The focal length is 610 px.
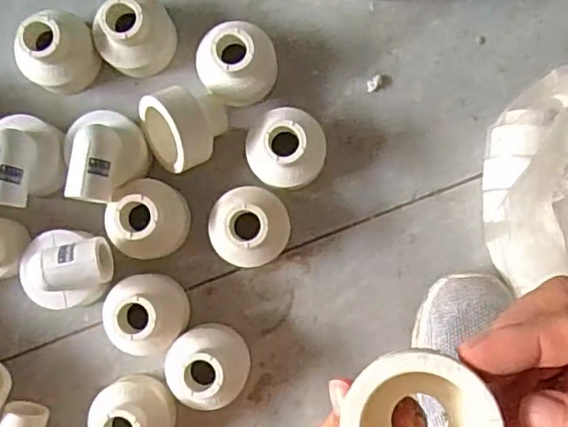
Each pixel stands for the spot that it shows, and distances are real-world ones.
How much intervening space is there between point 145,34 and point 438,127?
0.253m

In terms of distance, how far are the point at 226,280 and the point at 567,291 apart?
0.328 m

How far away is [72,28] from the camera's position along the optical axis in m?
0.494

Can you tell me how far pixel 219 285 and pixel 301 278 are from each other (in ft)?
0.227

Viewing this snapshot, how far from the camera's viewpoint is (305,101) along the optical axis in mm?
513

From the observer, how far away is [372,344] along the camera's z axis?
0.500 m

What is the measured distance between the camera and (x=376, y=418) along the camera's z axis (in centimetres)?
22.1

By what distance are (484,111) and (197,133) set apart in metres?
0.240

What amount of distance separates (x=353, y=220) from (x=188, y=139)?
0.499 ft

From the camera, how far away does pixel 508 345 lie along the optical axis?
194 millimetres

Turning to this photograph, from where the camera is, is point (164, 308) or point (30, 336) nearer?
point (164, 308)

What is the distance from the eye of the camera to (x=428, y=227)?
506 millimetres

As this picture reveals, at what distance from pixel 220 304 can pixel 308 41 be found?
9.19 inches

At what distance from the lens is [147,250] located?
48.9 centimetres

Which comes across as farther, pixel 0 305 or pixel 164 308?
pixel 0 305

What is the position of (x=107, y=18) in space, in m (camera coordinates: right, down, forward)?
(-0.139, -0.153, 0.477)

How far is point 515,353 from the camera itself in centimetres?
19.4

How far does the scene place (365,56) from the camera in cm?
51.8

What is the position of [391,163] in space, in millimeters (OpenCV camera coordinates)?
(90, -42, 512)

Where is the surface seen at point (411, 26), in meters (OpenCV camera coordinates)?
(0.109, -0.159, 0.518)
